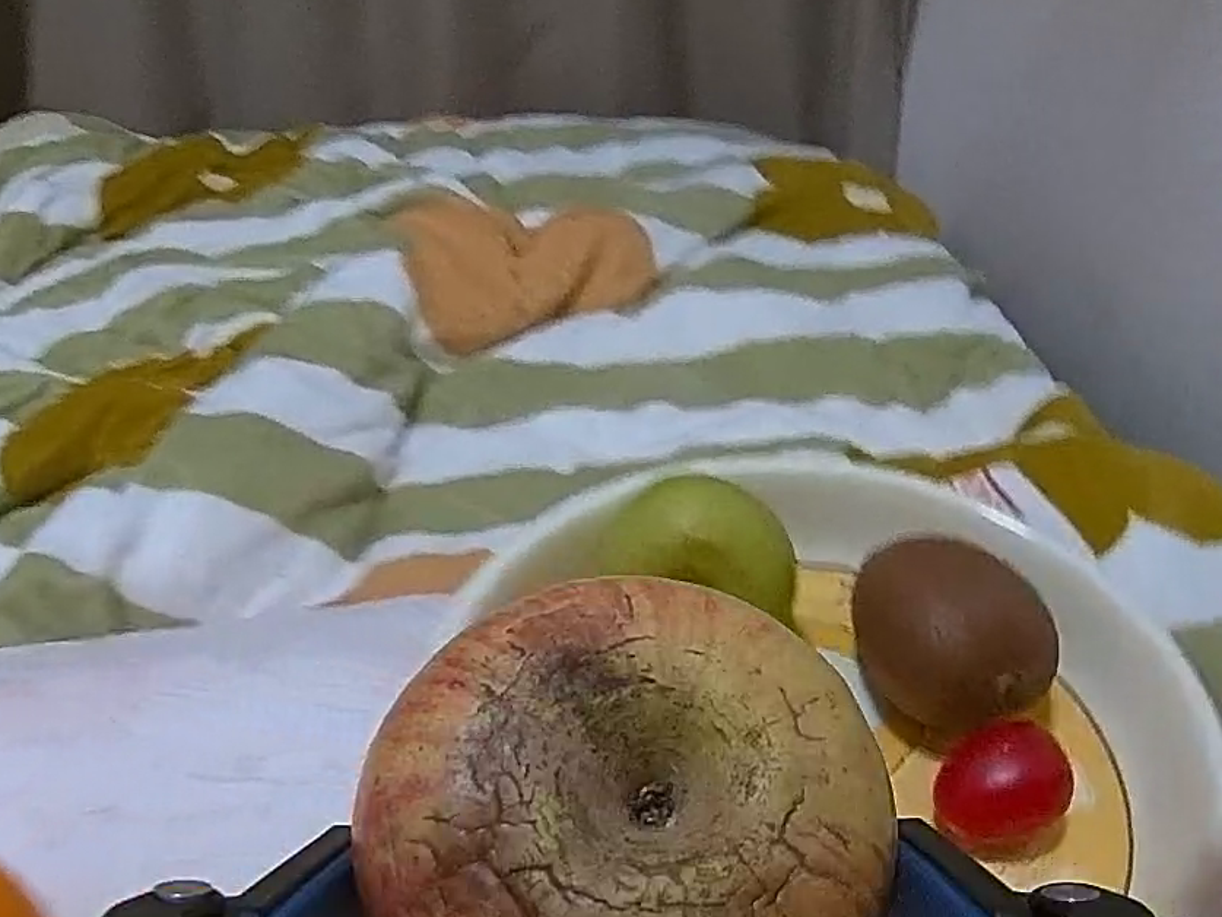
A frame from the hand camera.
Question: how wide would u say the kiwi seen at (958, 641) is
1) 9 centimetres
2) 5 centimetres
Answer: 2)

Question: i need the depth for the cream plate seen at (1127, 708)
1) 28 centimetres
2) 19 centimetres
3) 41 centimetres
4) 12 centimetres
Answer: 1)

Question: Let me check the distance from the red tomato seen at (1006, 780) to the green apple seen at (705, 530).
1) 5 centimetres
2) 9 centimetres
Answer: 2)

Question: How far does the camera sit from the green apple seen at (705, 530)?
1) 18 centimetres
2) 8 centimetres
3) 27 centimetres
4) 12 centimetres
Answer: 3)

